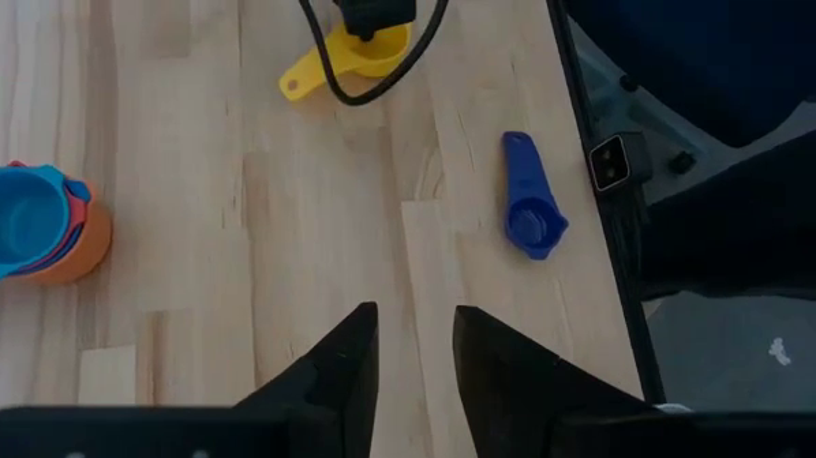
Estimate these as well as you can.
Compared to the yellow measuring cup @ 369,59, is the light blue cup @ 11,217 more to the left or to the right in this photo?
left

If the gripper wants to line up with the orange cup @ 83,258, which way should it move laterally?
left

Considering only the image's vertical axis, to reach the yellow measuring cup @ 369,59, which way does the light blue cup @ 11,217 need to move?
up

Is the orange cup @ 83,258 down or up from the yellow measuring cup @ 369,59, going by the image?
down

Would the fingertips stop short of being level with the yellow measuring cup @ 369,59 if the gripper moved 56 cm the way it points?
no

